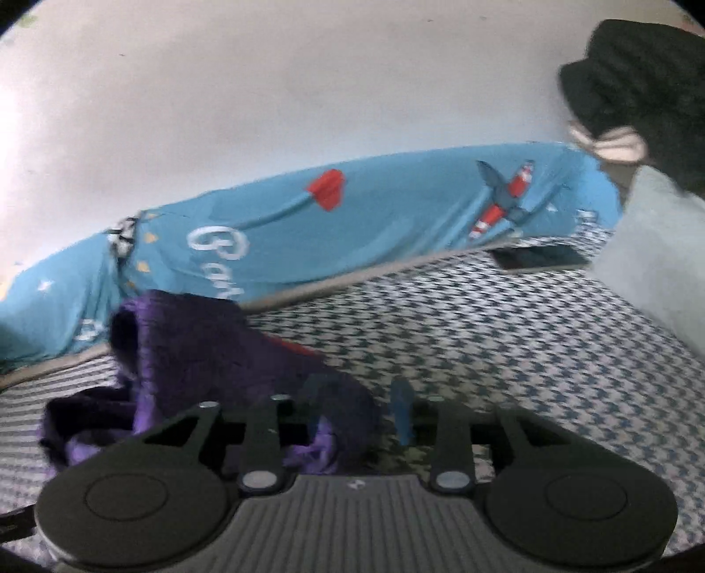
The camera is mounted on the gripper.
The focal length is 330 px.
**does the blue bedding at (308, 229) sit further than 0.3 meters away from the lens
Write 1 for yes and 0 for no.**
1

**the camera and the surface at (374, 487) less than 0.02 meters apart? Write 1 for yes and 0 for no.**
0

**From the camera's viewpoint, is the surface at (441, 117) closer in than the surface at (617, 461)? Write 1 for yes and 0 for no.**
0

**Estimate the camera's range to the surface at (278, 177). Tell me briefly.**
Somewhere near 0.450 meters.

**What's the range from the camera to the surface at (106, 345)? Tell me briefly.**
I'd estimate 0.421 meters.

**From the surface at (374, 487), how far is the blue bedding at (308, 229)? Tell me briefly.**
Roughly 0.434 meters.

